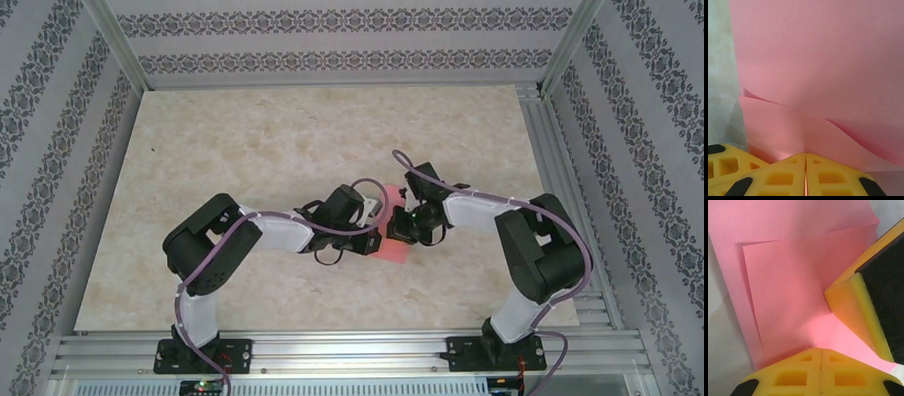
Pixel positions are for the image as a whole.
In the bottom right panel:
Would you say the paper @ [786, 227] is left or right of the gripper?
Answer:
Left.
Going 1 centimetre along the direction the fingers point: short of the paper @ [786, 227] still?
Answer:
Yes.
